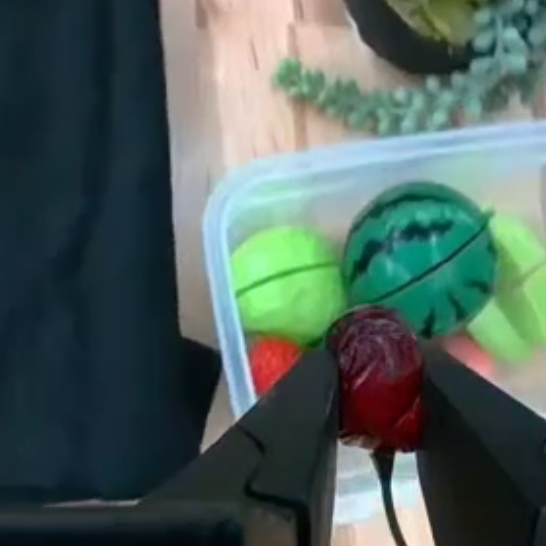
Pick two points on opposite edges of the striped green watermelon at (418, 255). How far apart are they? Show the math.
True size ≈ 5.8 cm
Endpoints: (352, 228), (494, 286)
Size in the image = sqrt((494 - 352)^2 + (286 - 228)^2) = 153 px
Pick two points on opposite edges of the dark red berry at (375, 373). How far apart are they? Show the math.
True size ≈ 2.2 cm
Endpoints: (375, 308), (375, 447)
Size in the image = 447 - 308 = 139 px
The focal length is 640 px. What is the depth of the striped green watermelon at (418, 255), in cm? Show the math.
Depth = focal length * true size / size in the image = 640 * 5.8 / 153 = 24.3 cm
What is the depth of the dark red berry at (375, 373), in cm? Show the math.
Depth = focal length * true size / size in the image = 640 * 2.2 / 139 = 10.1 cm
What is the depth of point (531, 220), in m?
0.328
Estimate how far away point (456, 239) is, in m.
0.234
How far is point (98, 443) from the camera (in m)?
0.254
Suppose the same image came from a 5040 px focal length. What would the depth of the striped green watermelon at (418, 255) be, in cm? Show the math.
Depth = focal length * true size / size in the image = 5040 * 5.8 / 153 = 191.1 cm
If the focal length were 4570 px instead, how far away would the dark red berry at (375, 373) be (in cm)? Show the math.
Depth = focal length * true size / size in the image = 4570 * 2.2 / 139 = 72.3 cm
